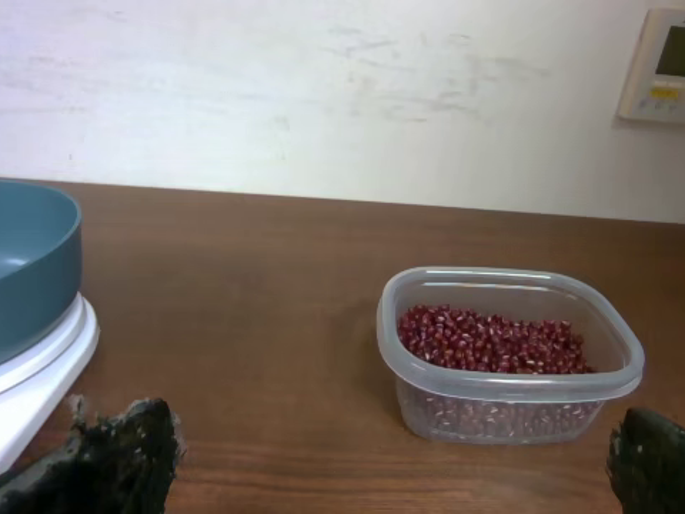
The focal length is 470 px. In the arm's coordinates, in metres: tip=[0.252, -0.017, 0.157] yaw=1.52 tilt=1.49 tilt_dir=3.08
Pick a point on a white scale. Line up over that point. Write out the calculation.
White scale: pixel (2, 401)
Going straight down, the gripper lands: below the picture
Offset right in the picture ≈ -0.217 m
Offset up in the picture ≈ 0.122 m
Picture right, in the arm's axes = (cos(yaw), sin(yaw)) = (cos(1.52), sin(1.52)) = (0.051, 0.999)
Picture up, in the arm's axes = (-sin(yaw), cos(yaw)) = (-0.999, 0.051)
Move = offset right · picture right + offset up · picture up = -0.217 · (0.051, 0.999) + 0.122 · (-0.999, 0.051) = (-0.133, -0.211) m
Goal = tip + move = (0.252, -0.017) + (-0.133, -0.211) = (0.119, -0.228) m
Length of the move = √((-0.133)² + (-0.211)²) = 0.249 m
Lined up already (within 0.02 m)? 0.249 ≥ 0.02, so no
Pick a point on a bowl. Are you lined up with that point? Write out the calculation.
Bowl: pixel (475, 407)
Going straight down, the gripper lands: below the picture
Offset right in the picture ≈ 0.054 m
Offset up in the picture ≈ 0.124 m
Picture right, in the arm's axes = (cos(yaw), sin(yaw)) = (cos(1.52), sin(1.52)) = (0.051, 0.999)
Picture up, in the arm's axes = (-sin(yaw), cos(yaw)) = (-0.999, 0.051)
Move = offset right · picture right + offset up · picture up = 0.054 · (0.051, 0.999) + 0.124 · (-0.999, 0.051) = (-0.121, 0.060) m
Goal = tip + move = (0.252, -0.017) + (-0.121, 0.060) = (0.131, 0.043) m
Length of the move = √((-0.121)² + 0.060²) = 0.135 m
Lined up (within 0.02 m)? 0.135 ≥ 0.02, so no
